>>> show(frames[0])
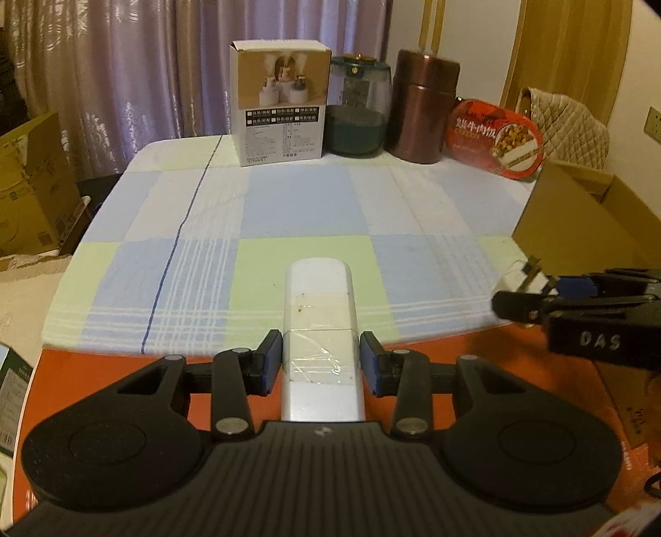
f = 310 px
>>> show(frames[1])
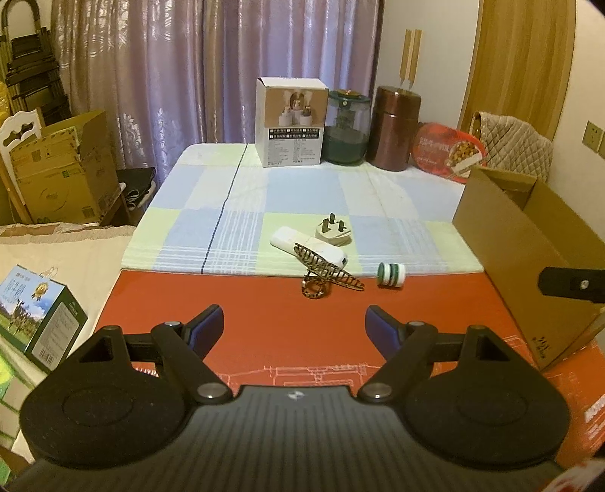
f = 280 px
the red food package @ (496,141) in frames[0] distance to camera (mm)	496
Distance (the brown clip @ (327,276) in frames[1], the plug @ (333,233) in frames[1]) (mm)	78
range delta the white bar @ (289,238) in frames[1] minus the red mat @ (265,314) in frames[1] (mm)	86
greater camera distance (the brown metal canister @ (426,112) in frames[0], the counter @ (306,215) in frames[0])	brown metal canister
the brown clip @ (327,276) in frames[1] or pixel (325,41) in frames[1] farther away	pixel (325,41) in frames[1]
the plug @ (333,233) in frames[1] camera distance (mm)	426
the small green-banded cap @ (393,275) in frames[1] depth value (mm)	361
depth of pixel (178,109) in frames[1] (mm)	1363
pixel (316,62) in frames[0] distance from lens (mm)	371
